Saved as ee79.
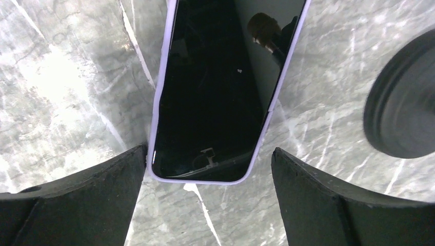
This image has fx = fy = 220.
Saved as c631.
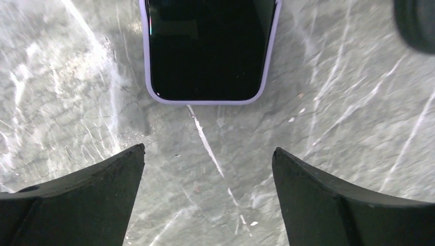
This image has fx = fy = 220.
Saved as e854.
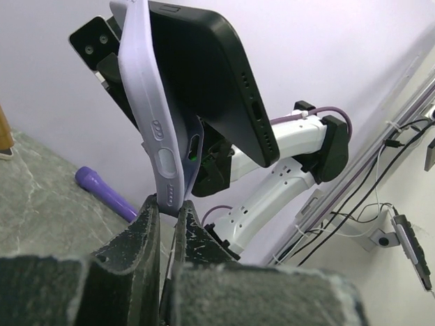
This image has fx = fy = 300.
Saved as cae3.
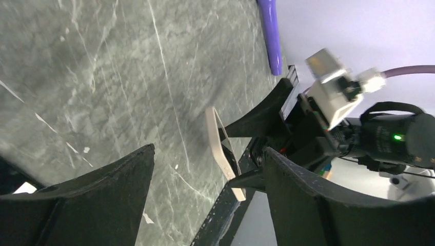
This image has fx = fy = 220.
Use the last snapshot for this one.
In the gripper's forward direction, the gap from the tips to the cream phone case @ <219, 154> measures 1.6 inches.
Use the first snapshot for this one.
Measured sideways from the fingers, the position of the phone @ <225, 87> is 0.4 inches right.
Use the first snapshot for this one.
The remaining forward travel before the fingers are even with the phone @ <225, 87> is 1.0 inches.
